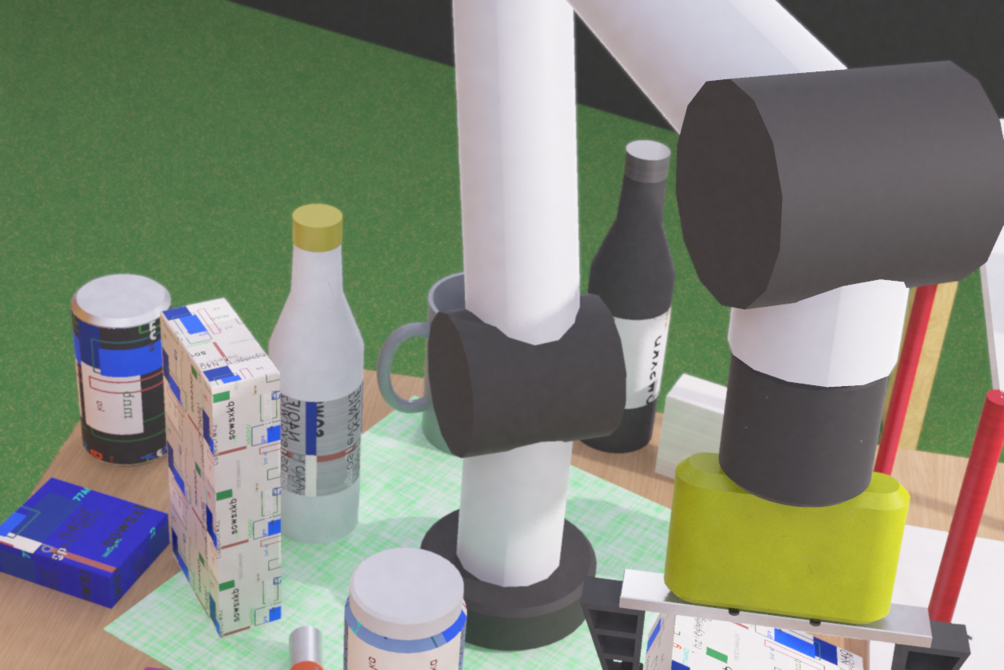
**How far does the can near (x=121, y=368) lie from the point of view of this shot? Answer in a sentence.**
The can near (x=121, y=368) lies at roughly 1.090 meters from the camera.

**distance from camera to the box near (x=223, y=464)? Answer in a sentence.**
The box near (x=223, y=464) appears at a camera distance of 0.931 meters.

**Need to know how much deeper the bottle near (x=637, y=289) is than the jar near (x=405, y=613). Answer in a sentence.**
How much farther the bottle near (x=637, y=289) is than the jar near (x=405, y=613) from the camera: 0.271 meters.

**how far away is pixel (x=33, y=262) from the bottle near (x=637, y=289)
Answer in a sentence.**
From the bottle near (x=637, y=289) to pixel (x=33, y=262) it is 2.217 meters.

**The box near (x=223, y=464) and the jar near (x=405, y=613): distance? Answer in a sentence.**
A straight line from the box near (x=223, y=464) to the jar near (x=405, y=613) would be 0.155 meters long.

